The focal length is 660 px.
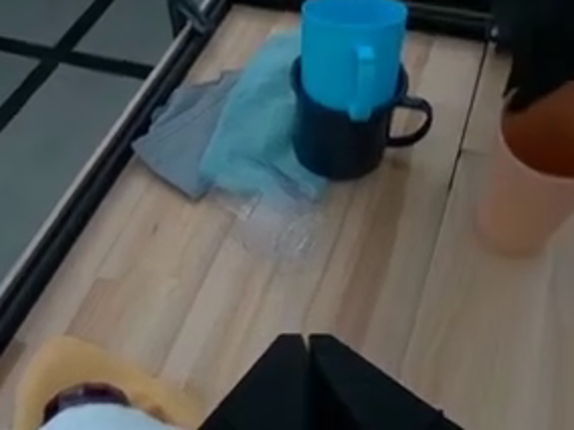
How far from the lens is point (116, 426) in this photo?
38.2 cm

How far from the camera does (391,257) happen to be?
56.7 centimetres

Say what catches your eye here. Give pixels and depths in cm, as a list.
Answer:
- light-blue mug [352, 47]: 52.1 cm
- navy mug [344, 130]: 56.9 cm

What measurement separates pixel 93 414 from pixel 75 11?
2.29 metres

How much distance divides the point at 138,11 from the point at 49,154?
739 mm

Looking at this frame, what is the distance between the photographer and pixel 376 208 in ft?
1.98

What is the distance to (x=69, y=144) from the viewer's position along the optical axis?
6.392 feet

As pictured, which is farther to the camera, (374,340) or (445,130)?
(445,130)

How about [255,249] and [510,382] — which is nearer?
[510,382]

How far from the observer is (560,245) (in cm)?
51.4

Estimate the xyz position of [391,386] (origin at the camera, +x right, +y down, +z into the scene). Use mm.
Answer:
(13, 22, 84)

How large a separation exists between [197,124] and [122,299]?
0.21 m

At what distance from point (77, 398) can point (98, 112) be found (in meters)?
1.74

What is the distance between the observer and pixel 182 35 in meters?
0.76

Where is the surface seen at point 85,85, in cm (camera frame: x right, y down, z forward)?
(-65.5, -41.7, 212.5)

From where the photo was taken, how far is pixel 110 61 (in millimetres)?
2206

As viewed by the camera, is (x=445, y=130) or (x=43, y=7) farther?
(x=43, y=7)

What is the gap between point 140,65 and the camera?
2.18m
